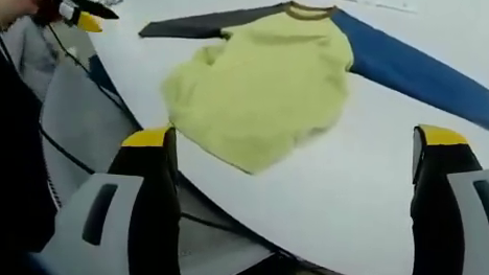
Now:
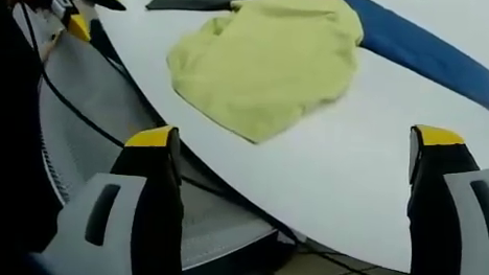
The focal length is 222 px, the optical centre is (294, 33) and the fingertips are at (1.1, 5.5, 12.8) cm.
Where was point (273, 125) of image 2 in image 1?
[268, 155]
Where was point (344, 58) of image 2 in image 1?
[335, 84]
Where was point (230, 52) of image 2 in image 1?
[223, 82]
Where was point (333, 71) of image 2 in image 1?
[325, 99]
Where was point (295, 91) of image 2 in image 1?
[288, 120]
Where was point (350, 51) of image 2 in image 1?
[341, 77]
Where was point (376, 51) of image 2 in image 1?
[367, 76]
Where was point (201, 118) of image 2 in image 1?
[198, 151]
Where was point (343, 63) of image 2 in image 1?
[334, 90]
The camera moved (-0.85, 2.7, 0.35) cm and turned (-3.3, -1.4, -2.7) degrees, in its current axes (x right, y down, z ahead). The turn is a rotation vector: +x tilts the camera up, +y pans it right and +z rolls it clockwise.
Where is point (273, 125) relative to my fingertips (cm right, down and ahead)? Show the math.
Same point in image 1: (268, 155)
Lens distortion: too large to triangulate
Depth by eye ≈ 25.9 cm
Right of the camera ≈ -2.6 cm
Down from the camera ≈ 11.4 cm
Offset = (right, down, depth) - fingertips = (-2.6, 11.4, 25.9) - (1.1, 5.5, 12.8) = (-3.7, 5.9, 13.1) cm
Between the fingers? no
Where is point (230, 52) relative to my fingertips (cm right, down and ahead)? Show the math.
Same point in image 1: (223, 82)
Lens distortion: too large to triangulate
Depth by eye ≈ 36.7 cm
Right of the camera ≈ -10.9 cm
Down from the camera ≈ 3.3 cm
Offset = (right, down, depth) - fingertips = (-10.9, 3.3, 36.7) - (1.1, 5.5, 12.8) = (-12.0, -2.2, 23.9) cm
Between the fingers? no
